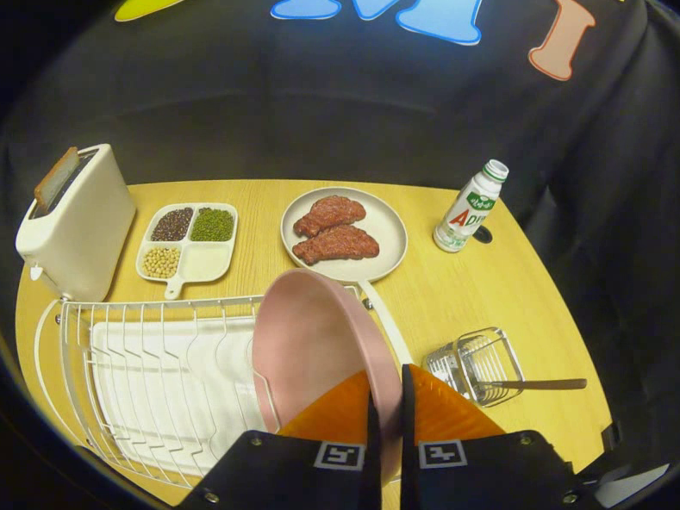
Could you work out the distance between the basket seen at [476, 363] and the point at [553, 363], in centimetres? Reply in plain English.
As the crow flies, the basket seen at [476, 363] to the point at [553, 363] is 16.1 centimetres.
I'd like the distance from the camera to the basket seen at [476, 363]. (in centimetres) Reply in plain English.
Along the camera's viewing axis, the basket seen at [476, 363] is 34.0 centimetres out.
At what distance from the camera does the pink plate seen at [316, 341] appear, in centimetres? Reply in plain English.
The pink plate seen at [316, 341] has a depth from the camera of 20.9 centimetres.
